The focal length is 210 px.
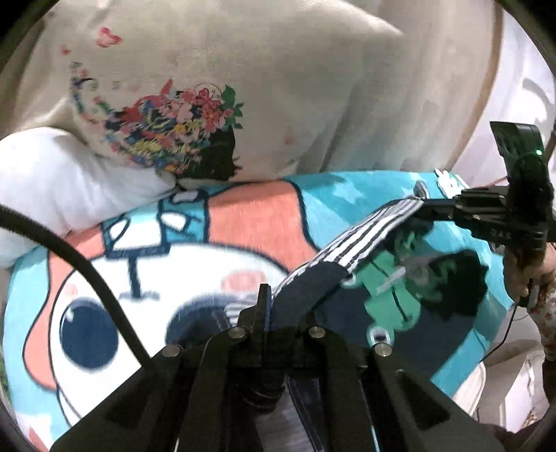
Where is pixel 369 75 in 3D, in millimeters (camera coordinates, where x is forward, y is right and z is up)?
(233, 140, 237)

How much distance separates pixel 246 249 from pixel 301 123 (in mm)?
162

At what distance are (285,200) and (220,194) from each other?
0.09m

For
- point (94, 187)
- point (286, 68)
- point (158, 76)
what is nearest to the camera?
point (158, 76)

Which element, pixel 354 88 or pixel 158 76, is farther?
pixel 354 88

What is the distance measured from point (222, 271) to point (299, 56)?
0.23 m

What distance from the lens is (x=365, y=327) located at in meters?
0.20

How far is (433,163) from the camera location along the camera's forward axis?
45.2 centimetres

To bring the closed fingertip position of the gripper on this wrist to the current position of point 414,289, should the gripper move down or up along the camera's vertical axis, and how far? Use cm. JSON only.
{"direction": "down", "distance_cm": 3.4}

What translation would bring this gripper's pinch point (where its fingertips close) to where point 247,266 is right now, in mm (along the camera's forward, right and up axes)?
(103, -31, -1)

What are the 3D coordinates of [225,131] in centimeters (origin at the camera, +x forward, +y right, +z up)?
(19.5, -5.1, 10.3)

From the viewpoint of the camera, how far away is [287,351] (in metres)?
0.08

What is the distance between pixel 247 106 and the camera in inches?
6.87

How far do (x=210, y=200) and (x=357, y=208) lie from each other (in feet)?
0.71

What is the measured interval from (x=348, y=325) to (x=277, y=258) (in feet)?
0.35

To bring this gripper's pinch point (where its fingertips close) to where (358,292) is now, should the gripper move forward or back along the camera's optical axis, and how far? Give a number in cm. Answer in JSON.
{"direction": "forward", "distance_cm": 9.1}

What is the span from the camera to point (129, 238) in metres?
0.24

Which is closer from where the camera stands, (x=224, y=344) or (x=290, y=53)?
(x=224, y=344)

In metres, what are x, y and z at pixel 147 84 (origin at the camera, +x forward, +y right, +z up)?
(0.123, -0.108, 0.125)

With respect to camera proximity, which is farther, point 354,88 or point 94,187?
point 354,88

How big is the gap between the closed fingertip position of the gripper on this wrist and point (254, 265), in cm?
10.8

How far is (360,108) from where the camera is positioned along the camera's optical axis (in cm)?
28.7

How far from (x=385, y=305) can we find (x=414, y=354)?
0.07 meters

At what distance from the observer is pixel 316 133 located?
271mm

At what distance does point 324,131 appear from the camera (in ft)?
0.98

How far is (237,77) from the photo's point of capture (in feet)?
0.47

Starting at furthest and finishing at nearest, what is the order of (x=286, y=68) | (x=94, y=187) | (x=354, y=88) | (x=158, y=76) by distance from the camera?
(x=354, y=88) → (x=94, y=187) → (x=286, y=68) → (x=158, y=76)
